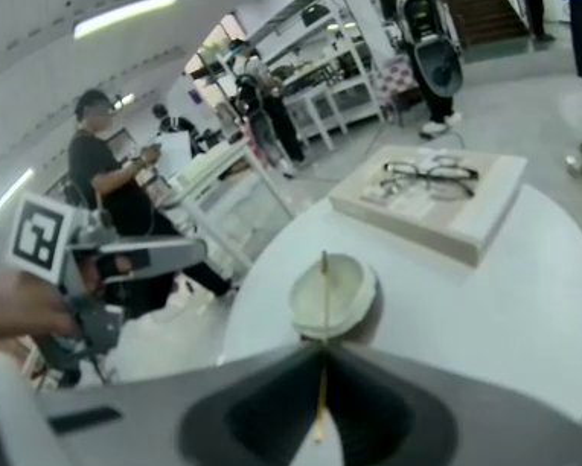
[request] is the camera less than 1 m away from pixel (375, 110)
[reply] No.
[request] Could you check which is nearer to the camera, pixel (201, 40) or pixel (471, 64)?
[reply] Pixel (471, 64).
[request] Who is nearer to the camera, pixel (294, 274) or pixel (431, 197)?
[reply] Pixel (431, 197).
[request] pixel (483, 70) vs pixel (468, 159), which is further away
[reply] Pixel (483, 70).
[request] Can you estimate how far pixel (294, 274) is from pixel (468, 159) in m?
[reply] 0.32 m.
